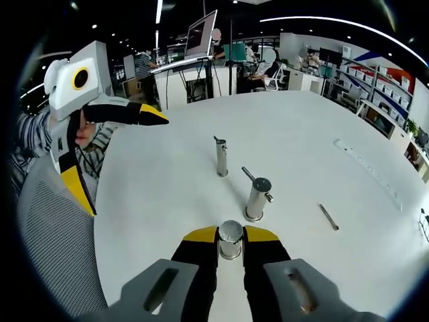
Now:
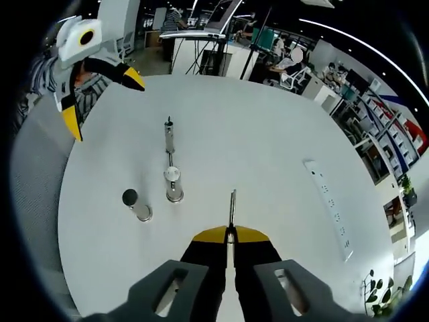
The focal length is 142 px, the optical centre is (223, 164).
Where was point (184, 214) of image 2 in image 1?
[272, 229]
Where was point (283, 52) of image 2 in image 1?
[255, 59]
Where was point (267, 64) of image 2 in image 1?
[246, 75]
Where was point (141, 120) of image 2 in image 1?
[171, 153]
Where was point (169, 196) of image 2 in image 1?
[249, 216]
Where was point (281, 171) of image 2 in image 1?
[324, 157]
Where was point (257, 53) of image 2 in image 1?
[235, 68]
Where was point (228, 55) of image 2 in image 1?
[211, 78]
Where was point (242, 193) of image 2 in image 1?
[308, 187]
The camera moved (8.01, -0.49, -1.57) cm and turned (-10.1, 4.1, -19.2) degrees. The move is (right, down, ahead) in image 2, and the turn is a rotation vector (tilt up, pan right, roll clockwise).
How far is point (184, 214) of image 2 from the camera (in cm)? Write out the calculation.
Same point in image 1: (272, 229)
Lens distortion: too large to triangulate
Estimated depth ~ 19.1 cm
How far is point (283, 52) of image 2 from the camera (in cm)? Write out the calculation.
Same point in image 1: (255, 59)
Lens distortion: too large to triangulate
Estimated depth ~ 272.1 cm
